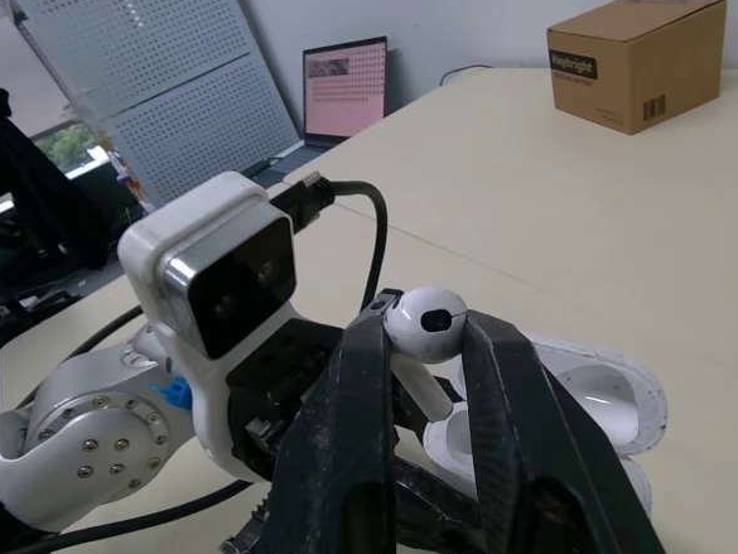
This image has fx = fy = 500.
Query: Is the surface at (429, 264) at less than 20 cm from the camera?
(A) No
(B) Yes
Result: A
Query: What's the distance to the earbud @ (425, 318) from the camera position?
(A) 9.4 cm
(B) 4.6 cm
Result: A
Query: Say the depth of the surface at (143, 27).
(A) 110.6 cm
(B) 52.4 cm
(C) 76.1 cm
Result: A
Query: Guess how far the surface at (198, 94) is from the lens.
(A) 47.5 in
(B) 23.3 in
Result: A
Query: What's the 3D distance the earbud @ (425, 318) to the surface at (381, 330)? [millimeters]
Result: 10 mm
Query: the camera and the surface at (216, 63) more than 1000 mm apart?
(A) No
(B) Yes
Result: B
